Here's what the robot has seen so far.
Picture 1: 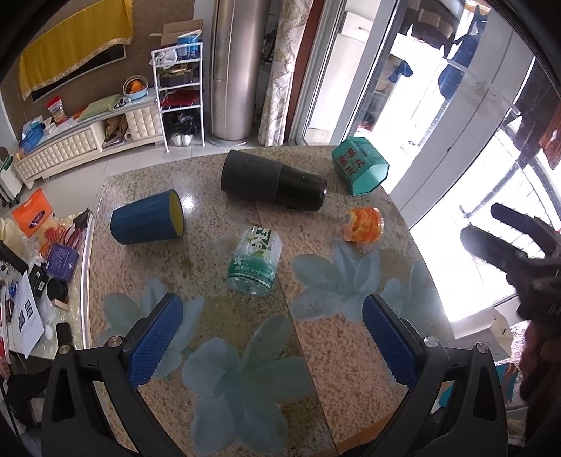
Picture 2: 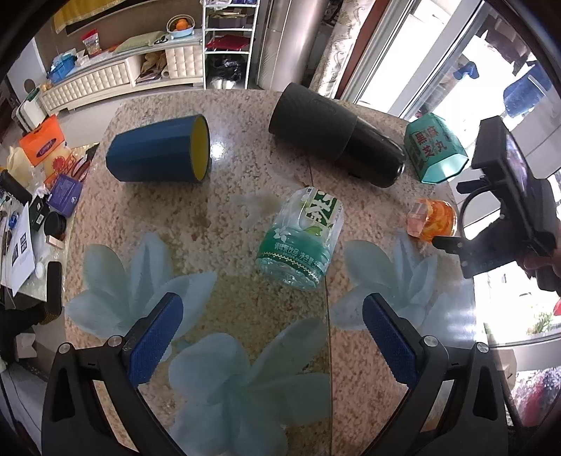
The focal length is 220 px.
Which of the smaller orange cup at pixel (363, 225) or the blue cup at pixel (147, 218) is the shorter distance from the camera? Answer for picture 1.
The blue cup.

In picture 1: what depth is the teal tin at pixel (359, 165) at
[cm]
About 37.8 centimeters.

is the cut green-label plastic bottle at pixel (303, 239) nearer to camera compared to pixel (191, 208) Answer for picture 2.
Yes.

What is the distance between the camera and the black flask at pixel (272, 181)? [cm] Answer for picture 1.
About 33.5 centimeters.

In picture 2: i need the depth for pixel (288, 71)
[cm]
About 116.7 centimeters.

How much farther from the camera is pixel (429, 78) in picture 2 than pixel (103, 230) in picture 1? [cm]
24.8 centimeters.

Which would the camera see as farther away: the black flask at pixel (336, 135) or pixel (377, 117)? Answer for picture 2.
Pixel (377, 117).

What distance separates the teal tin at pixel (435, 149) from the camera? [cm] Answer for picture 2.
About 24.8 centimeters.

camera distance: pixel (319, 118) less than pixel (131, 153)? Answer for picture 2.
No.

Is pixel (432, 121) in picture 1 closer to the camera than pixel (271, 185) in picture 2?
No.

